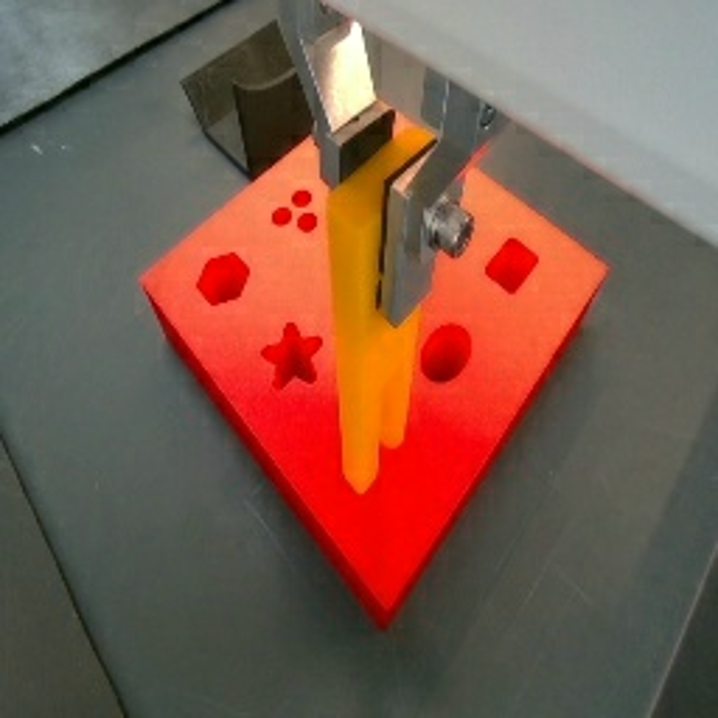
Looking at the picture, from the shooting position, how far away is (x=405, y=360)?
187 mm

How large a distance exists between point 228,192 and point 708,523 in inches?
16.16

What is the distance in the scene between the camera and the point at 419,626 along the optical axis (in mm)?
251

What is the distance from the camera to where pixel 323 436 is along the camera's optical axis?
0.816ft

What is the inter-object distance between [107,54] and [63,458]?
0.37m

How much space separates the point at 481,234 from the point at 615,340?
4.88 inches

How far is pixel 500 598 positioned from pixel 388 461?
0.308ft

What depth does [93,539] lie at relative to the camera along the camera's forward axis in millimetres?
275

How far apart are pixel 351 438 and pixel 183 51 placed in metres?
0.47

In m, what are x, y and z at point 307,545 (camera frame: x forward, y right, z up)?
(0.271, -0.027, -0.085)

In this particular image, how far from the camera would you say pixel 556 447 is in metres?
0.30

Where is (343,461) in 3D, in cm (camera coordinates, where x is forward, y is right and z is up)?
(22.1, -0.4, -3.7)

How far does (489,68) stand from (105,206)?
41.9 cm

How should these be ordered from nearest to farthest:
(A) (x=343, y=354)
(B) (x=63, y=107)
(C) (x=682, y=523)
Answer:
(A) (x=343, y=354)
(C) (x=682, y=523)
(B) (x=63, y=107)

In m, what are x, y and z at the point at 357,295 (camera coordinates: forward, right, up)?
(0.133, 0.002, 0.015)

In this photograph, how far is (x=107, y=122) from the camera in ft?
1.49

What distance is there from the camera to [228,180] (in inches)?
16.23

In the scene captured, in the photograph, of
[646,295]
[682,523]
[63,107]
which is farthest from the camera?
[63,107]

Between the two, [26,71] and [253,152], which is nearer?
[253,152]

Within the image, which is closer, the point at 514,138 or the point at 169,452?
the point at 169,452

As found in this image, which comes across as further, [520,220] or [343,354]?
[520,220]

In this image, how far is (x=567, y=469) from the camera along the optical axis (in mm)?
289

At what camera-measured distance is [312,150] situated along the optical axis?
13.86 inches
